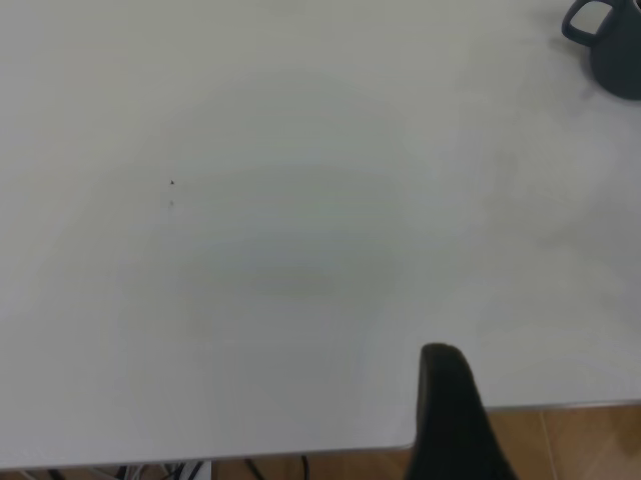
> Please identify which of the cup seen at x=613, y=46 and pixel x=440, y=433 is nearest the camera.
Pixel x=440, y=433, by the look of it.
> So how far away from us is pixel x=88, y=454 in this picture?
443 mm, roughly.
> Say which is nearer to the lens: pixel x=524, y=111 or pixel x=609, y=307.
Pixel x=609, y=307 is closest.
> dist pixel x=609, y=307 to the cup seen at x=613, y=46?
228 mm or so.
> Which is closer to where the photo was taken from, pixel x=572, y=466 or pixel x=443, y=190?
That would be pixel x=443, y=190.
> Give an estimate of the distance between pixel x=440, y=433 and pixel x=443, y=190.
It's about 470 mm.
> Determine whether pixel x=344, y=401 is positioned at a distance of less than 700 mm from the camera. (Y/N)
Y
